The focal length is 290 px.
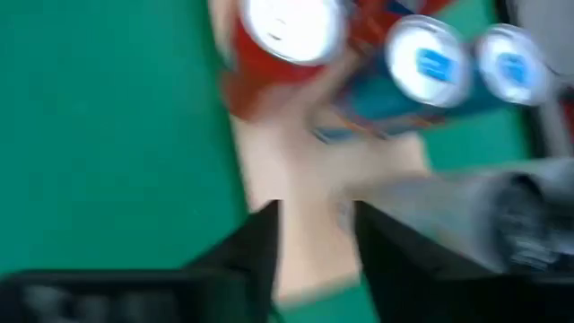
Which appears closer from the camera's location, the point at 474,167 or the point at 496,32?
the point at 496,32

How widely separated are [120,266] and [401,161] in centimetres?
29.5

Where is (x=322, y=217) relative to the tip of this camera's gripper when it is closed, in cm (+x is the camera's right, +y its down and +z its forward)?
(2.0, 3.3, 17.0)

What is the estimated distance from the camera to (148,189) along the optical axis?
276mm

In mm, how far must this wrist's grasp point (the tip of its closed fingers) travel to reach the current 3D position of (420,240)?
42

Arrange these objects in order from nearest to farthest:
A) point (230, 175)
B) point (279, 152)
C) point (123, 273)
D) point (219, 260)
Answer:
1. point (123, 273)
2. point (219, 260)
3. point (279, 152)
4. point (230, 175)

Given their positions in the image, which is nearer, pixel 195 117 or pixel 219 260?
pixel 219 260

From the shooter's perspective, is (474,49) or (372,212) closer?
(372,212)

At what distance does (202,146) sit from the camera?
294 mm

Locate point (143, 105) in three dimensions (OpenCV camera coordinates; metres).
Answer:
(-0.142, -0.057, 0.280)

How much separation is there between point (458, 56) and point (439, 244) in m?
0.142

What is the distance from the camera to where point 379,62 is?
16.6 cm

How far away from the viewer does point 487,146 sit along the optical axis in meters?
0.413

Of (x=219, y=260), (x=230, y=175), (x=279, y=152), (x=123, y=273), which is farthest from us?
(x=230, y=175)

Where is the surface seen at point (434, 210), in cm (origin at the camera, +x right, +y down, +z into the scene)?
(8.6, 2.8, 17.4)

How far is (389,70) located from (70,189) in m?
0.279

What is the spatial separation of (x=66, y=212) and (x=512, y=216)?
32.9 centimetres

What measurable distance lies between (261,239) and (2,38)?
0.324 m

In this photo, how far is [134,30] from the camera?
0.282 meters

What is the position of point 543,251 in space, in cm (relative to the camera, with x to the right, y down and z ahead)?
(13.2, 4.6, 15.1)

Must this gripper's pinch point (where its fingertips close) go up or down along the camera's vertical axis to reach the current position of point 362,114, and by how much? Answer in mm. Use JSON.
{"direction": "up", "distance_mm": 54}

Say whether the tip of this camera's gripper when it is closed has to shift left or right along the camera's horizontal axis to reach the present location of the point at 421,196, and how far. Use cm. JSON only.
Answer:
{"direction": "right", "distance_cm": 7.4}

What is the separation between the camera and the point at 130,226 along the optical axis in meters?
0.269

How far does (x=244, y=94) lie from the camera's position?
8.66 inches

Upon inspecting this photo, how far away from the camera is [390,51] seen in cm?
15.6

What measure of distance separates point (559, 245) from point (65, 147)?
364 millimetres

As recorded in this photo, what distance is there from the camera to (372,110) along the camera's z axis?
0.193 m
